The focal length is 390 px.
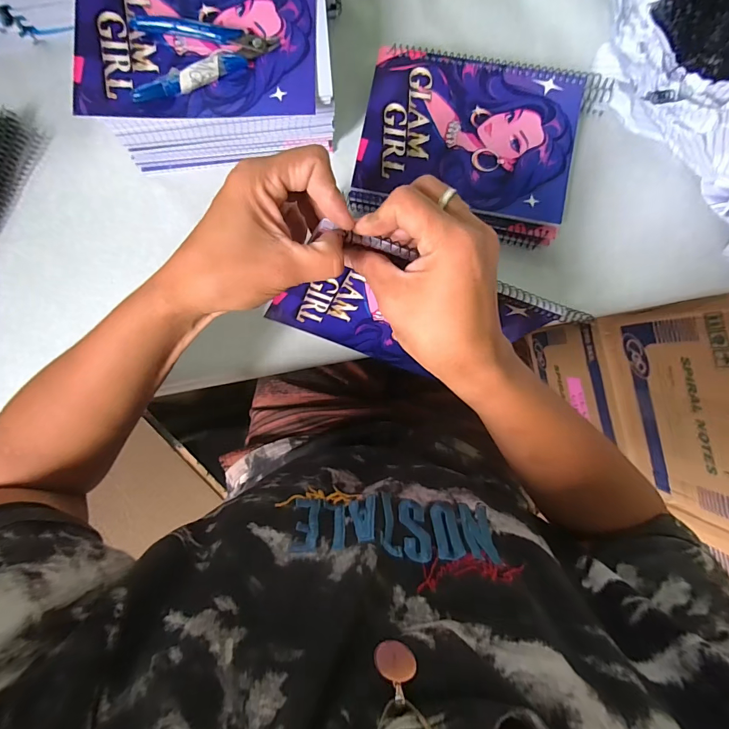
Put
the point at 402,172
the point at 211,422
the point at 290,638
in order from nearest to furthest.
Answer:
the point at 290,638 < the point at 402,172 < the point at 211,422

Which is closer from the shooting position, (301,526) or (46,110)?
(301,526)

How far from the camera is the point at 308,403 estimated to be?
48.4 cm

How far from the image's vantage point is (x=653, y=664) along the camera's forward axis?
0.204 meters

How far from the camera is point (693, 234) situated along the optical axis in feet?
1.279

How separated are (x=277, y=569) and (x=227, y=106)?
1.116 ft

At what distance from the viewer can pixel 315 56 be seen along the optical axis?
0.299 meters

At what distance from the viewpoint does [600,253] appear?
1.291ft

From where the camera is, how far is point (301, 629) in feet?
0.596

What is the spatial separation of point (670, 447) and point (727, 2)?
57.3cm

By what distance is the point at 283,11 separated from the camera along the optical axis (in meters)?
0.298

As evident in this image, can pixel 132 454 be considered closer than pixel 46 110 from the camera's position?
No

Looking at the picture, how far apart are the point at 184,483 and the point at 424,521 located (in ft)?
1.481

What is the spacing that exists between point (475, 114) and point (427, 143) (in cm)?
5.4

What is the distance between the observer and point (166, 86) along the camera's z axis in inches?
11.05

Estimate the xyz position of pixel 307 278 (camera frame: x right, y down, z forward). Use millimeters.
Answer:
(-32, -48, 206)

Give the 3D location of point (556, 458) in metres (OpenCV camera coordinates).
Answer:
(0.119, 0.057, 0.255)

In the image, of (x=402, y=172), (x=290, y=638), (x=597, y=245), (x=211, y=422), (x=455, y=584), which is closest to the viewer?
(x=290, y=638)

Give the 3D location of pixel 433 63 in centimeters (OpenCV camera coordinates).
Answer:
(6.5, -29.0, 35.5)

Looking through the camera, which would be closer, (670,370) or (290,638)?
(290,638)

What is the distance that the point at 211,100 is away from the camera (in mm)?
296

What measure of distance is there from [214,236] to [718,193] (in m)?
0.453

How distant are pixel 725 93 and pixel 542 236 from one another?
176 millimetres
